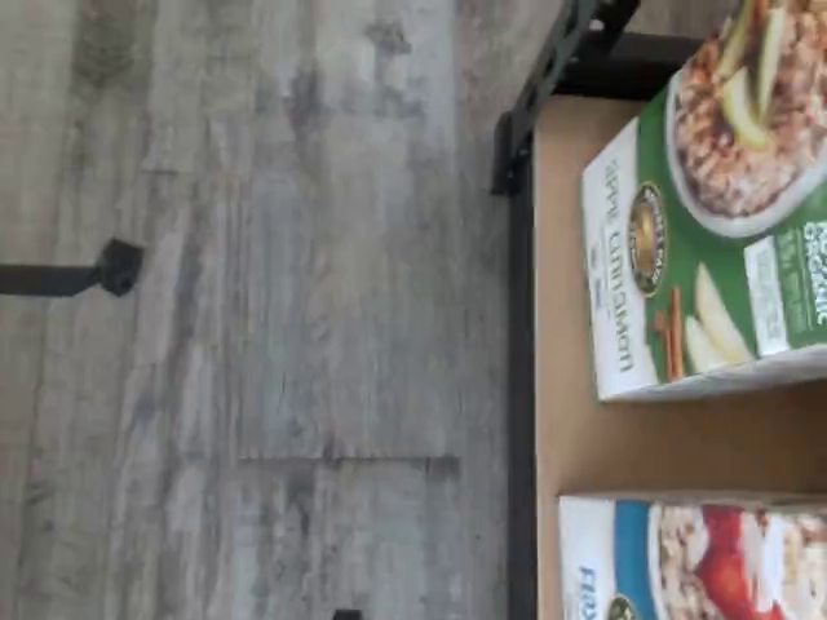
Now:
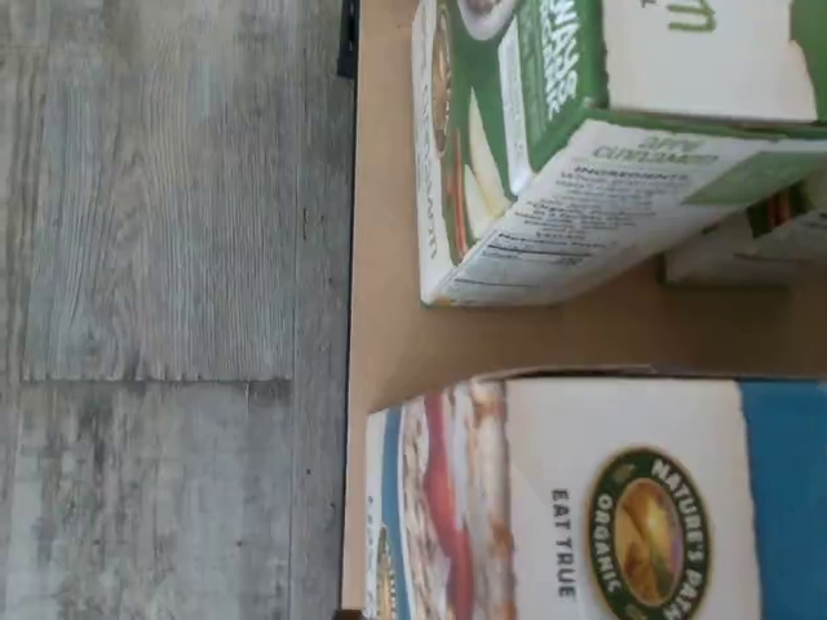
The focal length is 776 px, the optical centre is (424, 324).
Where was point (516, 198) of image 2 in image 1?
[761, 358]
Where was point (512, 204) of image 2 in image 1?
[755, 361]
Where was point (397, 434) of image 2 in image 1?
[644, 526]
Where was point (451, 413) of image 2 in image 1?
[760, 530]
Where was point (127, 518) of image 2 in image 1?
[329, 578]
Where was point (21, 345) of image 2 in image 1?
[238, 429]
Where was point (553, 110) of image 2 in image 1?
[823, 318]
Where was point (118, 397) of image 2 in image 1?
[318, 473]
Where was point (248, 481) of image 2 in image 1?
[428, 546]
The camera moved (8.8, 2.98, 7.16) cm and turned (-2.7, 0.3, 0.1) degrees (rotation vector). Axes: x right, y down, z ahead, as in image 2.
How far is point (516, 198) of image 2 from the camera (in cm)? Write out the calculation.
In image 1: (761, 358)
Lens distortion: small
Corrected for the turn = (761, 358) rotated by (2.7, -0.3, -0.1) degrees = (756, 321)
Disparity in x = 756 - 516 = 240 px
Pixels from centre = 756 - 424 = 332 px
Depth = (focal length * move right - pixels from centre * move ahead) / disparity = (776 * 8.8 - 332 * 7.16) / 240 = (6828.8 - 2377.12) / 240 = 4451.68 / 240 = 18.5 cm
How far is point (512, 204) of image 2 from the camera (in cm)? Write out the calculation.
In image 1: (755, 361)
Lens distortion: small
Corrected for the turn = (755, 361) rotated by (2.7, -0.3, -0.1) degrees = (750, 324)
Disparity in x = 750 - 512 = 238 px
Pixels from centre = 750 - 424 = 326 px
Depth = (focal length * move right - pixels from centre * move ahead) / disparity = (776 * 8.8 - 326 * 7.16) / 238 = (6828.8 - 2334.16) / 238 = 4494.64 / 238 = 18.9 cm
